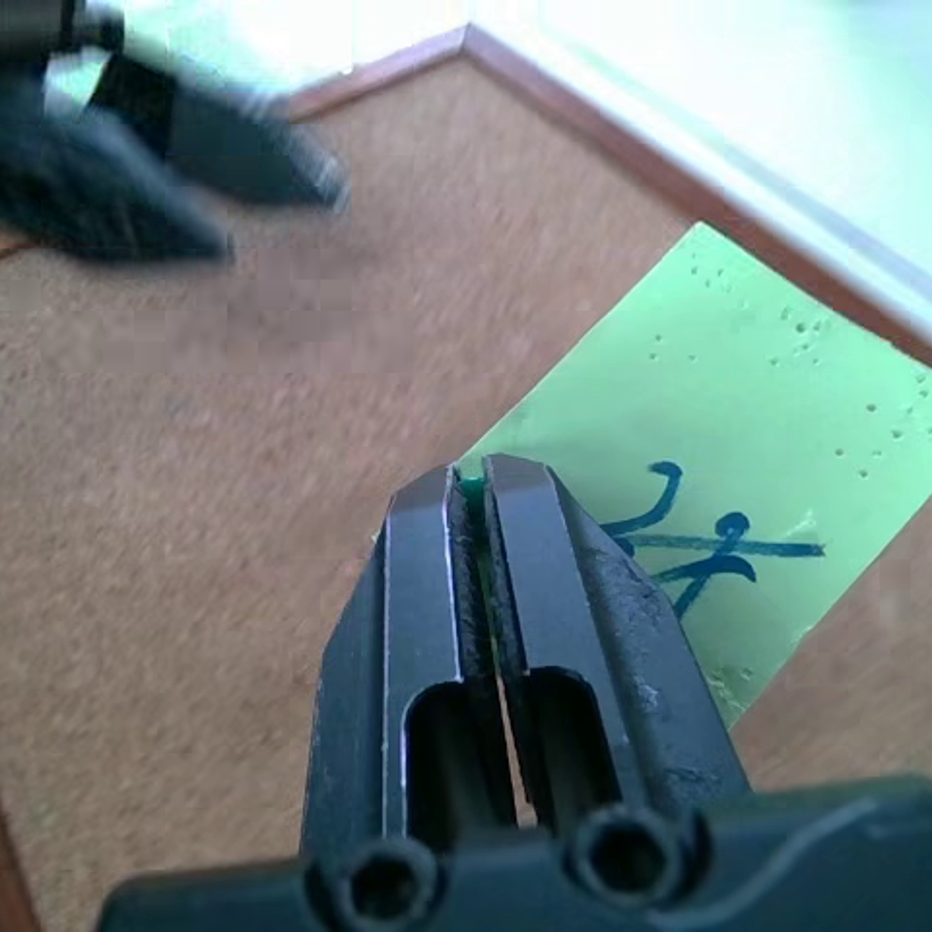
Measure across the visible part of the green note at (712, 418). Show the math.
Real size ≈ 5.5 cm
Endpoints: (605, 317), (867, 565)
Apparent size = √((867 − 605)² + (565 − 317)²) = 361 px
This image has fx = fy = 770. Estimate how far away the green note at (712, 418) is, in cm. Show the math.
Distance from the camera = focal length × real size / apparent size = 770 × 5.5 / 361 = 11.7 cm
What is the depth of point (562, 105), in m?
0.319
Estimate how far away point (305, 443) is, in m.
0.227
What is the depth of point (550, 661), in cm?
6.4
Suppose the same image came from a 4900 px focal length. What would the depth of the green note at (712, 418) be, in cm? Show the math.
Distance from the camera = focal length × real size / apparent size = 4900 × 5.5 / 361 = 74.7 cm
